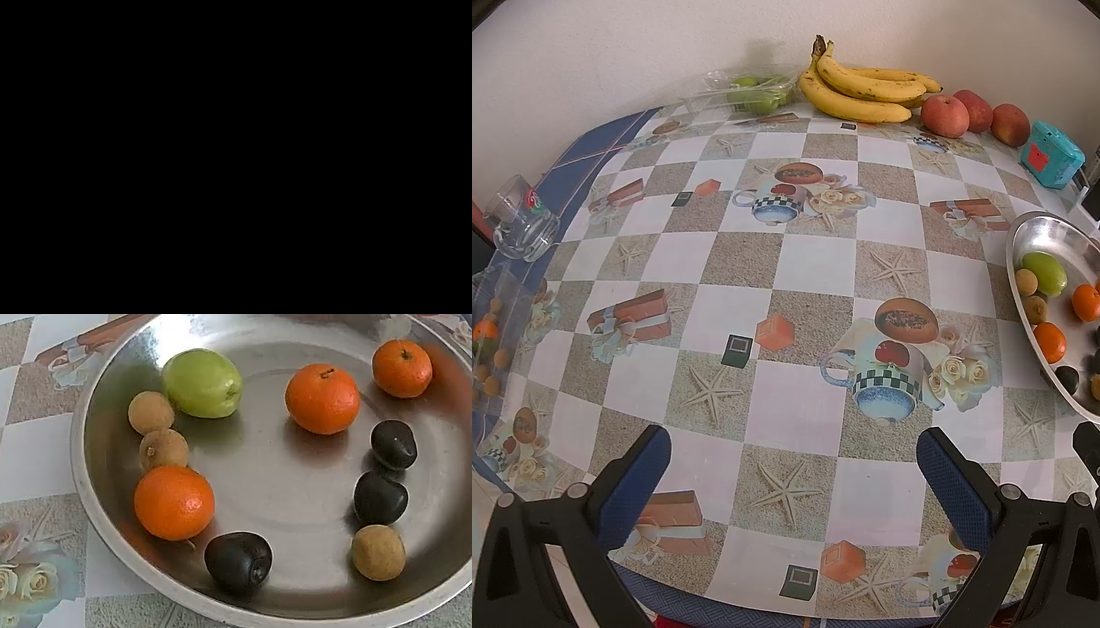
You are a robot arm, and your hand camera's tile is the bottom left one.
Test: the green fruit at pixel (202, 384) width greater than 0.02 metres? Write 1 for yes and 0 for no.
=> 1
